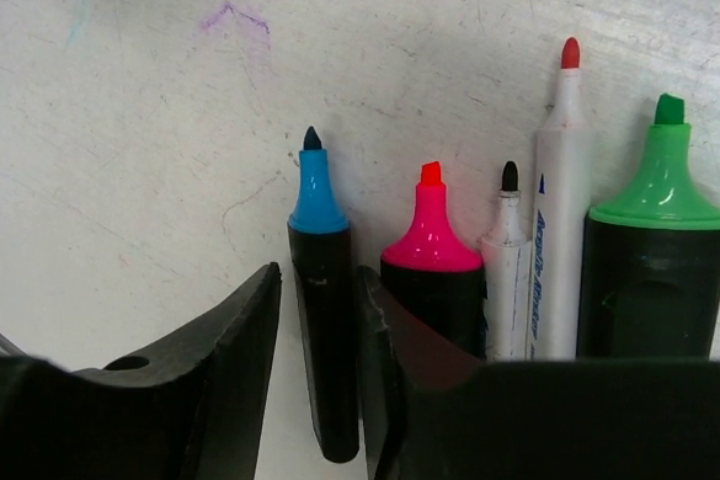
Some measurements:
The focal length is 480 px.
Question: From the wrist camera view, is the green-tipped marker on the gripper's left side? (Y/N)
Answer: N

